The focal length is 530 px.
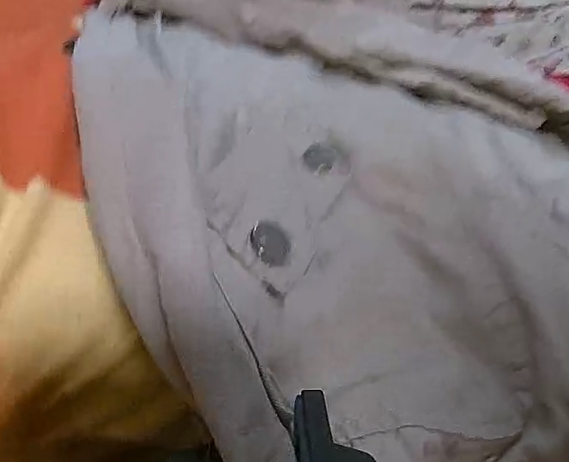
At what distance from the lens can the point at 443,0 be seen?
23.19 inches

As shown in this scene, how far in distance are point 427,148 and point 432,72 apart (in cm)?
11.0

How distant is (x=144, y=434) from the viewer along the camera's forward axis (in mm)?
165

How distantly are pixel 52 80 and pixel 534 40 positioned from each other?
2.157 feet

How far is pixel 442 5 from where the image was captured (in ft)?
1.939

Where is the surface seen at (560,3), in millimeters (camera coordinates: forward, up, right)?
(650, 342, 405)

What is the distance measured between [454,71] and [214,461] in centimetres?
33.1

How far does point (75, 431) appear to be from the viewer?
0.151 metres

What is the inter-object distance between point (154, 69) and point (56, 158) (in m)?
0.078

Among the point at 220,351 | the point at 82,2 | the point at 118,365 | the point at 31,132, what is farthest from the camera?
the point at 82,2

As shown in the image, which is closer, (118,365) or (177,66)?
(118,365)

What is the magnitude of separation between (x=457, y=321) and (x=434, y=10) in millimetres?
516

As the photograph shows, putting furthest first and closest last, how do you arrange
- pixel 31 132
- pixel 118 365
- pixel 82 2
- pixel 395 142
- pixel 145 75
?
pixel 82 2 > pixel 395 142 > pixel 145 75 > pixel 31 132 > pixel 118 365

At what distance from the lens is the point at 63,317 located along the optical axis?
0.152m

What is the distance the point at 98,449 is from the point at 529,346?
16.5cm

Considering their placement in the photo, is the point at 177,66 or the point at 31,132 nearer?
the point at 31,132

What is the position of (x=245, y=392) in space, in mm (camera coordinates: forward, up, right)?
(117, -37, -9)

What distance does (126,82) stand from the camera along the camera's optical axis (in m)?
0.228

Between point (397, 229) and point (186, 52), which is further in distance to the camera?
point (186, 52)

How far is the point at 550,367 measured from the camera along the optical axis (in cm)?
18.5

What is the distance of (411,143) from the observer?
0.270 metres

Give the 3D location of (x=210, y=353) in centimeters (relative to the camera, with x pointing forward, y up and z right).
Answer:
(12.5, -3.0, -1.8)

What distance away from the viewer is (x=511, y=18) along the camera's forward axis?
0.631 m
